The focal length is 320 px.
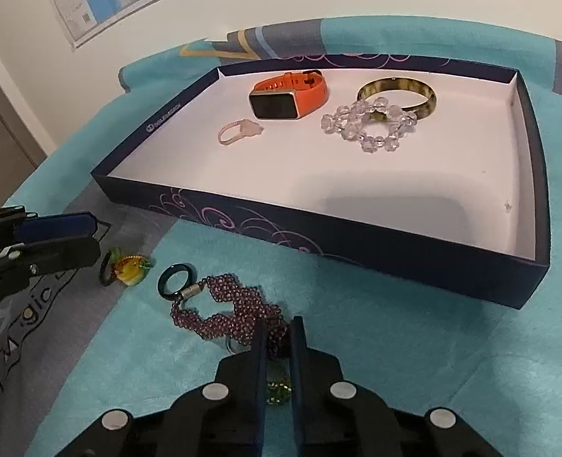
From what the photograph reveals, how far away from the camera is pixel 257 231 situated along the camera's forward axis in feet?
0.53

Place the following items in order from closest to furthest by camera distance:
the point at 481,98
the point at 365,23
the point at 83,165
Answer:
the point at 481,98, the point at 365,23, the point at 83,165

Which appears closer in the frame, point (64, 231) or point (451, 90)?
point (64, 231)

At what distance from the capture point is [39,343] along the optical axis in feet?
0.54

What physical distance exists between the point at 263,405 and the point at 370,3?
14.51 inches

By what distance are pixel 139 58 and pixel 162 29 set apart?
4.36 inches

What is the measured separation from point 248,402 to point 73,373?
0.13 metres

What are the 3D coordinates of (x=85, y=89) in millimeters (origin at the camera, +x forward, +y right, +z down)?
(690, -518, -382)

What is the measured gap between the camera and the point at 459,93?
0.21m

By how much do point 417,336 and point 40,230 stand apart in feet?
0.72

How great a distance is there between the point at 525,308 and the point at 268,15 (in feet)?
1.34

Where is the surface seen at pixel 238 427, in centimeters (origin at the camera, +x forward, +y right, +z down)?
(6.8, -1.0, 4.8)

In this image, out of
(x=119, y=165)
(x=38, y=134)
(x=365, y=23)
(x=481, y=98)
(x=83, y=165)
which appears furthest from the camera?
(x=38, y=134)

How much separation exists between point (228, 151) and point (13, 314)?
225mm

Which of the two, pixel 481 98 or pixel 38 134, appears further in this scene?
pixel 38 134

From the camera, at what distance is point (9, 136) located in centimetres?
97.3

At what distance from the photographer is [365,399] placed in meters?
0.07

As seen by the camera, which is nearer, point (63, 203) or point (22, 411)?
point (22, 411)

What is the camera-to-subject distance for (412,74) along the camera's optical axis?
22.7cm

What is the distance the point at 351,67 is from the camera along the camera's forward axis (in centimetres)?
25.2

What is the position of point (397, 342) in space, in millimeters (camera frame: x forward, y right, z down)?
(113, 45, 44)

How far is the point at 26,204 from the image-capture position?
0.34 meters

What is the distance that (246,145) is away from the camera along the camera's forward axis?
23.7 cm
